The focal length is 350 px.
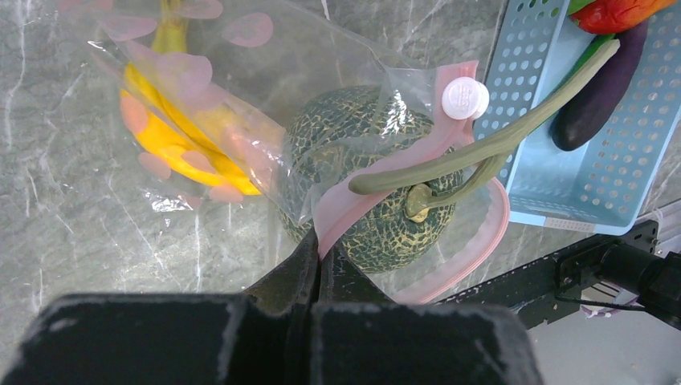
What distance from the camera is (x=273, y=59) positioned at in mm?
313

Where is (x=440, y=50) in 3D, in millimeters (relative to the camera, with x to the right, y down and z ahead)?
(105, -151, 359)

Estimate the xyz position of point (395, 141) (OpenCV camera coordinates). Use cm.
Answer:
(2.6, -2.4, 15.9)

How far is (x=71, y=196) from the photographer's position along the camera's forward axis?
29.1cm

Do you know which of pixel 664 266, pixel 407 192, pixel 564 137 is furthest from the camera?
pixel 664 266

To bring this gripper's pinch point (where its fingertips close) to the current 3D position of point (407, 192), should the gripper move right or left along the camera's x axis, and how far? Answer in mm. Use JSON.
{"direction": "right", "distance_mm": 39}

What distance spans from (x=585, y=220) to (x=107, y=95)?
1.619 ft

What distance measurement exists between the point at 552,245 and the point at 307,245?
497mm

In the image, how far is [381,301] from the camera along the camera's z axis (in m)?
0.076

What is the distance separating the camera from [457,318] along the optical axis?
0.108 ft

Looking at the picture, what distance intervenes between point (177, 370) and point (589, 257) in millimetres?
624

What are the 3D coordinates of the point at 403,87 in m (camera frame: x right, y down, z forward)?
(0.031, -0.052, 0.168)

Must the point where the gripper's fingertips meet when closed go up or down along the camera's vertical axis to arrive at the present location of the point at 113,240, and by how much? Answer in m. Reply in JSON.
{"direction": "down", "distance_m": 0.024}

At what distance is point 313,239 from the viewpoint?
0.409 feet

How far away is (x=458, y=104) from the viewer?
129mm

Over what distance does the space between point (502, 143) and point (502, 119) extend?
25.7 cm

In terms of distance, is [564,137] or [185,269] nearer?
[185,269]

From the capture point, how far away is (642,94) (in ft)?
1.330

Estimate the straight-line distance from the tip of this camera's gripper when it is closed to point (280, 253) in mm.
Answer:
229

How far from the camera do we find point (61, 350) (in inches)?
1.22

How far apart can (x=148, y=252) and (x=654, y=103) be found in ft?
1.870

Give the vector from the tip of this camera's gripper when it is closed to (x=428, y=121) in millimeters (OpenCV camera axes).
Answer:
(46, -51, 8)

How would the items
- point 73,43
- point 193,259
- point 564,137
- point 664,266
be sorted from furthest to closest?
point 664,266, point 564,137, point 193,259, point 73,43

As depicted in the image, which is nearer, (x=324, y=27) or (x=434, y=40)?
(x=324, y=27)

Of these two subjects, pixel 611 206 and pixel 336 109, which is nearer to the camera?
pixel 336 109

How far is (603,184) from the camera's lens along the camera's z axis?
437mm

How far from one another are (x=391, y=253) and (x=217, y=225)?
213 millimetres
